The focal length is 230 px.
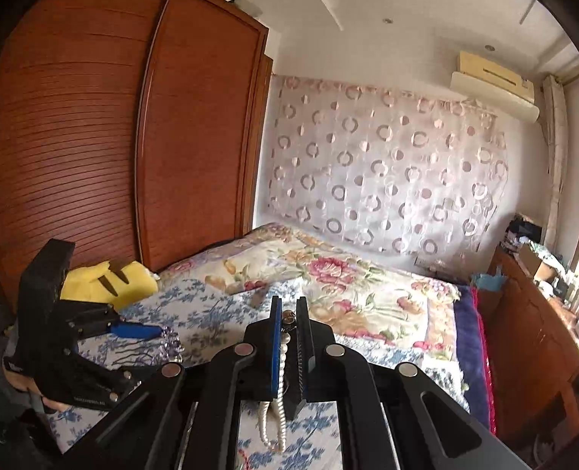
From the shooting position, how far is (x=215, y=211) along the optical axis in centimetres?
130.9

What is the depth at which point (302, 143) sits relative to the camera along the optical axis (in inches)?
84.96

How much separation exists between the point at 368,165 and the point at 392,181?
0.247 m

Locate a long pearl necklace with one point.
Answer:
[282,354]

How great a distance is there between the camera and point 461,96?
4.442 feet

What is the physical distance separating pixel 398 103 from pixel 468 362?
1.959m

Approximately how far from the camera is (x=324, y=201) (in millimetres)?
2220

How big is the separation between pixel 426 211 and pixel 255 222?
179.3 cm

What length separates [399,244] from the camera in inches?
78.12

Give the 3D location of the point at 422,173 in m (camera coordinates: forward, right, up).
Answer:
(1.731, 1.134, 0.537)

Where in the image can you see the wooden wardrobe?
(81, 142)

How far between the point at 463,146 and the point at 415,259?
1132 millimetres

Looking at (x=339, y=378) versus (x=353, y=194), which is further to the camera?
(x=353, y=194)

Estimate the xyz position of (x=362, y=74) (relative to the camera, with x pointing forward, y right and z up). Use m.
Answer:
(1.722, 0.671, 1.495)

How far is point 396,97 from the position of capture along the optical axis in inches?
64.50

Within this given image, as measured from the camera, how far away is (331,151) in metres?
2.055

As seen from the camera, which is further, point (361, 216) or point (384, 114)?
point (361, 216)

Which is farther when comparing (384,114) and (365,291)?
(384,114)

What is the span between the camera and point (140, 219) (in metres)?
0.856
